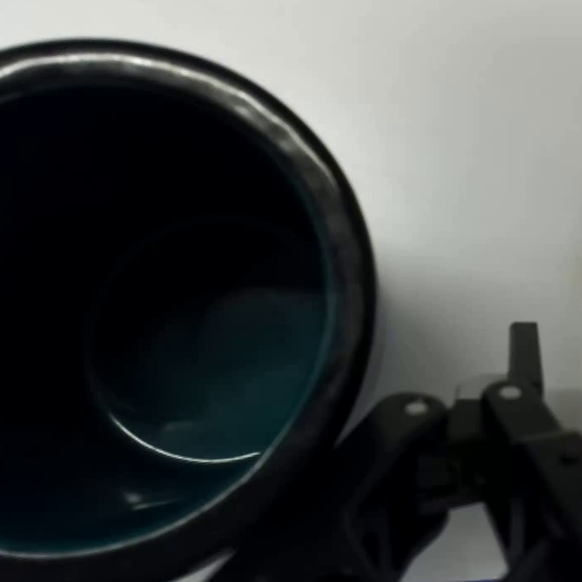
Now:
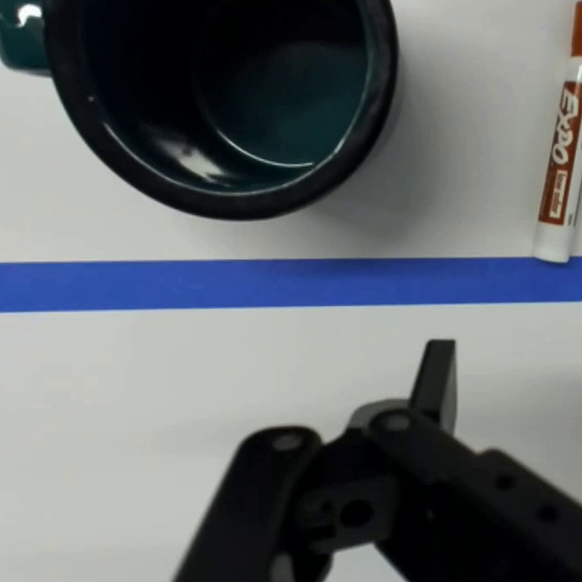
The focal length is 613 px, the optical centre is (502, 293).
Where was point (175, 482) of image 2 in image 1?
out of view
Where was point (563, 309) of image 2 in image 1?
out of view
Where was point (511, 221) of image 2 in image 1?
hidden
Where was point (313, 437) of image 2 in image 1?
on the gripper
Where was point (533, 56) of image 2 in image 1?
[556, 298]
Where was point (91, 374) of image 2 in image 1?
out of view
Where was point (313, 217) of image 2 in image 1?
hidden
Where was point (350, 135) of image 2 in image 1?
[292, 434]
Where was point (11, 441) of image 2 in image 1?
out of view
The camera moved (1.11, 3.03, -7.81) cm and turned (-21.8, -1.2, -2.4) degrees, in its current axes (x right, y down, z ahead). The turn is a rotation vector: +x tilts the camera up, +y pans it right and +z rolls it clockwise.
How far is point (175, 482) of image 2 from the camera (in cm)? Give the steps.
Same point in image 1: out of view, so can't triangulate
Estimated depth ≈ 31.5 cm
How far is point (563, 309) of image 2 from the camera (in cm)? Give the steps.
Same point in image 1: out of view, so can't triangulate
Estimated depth ≈ 31.3 cm
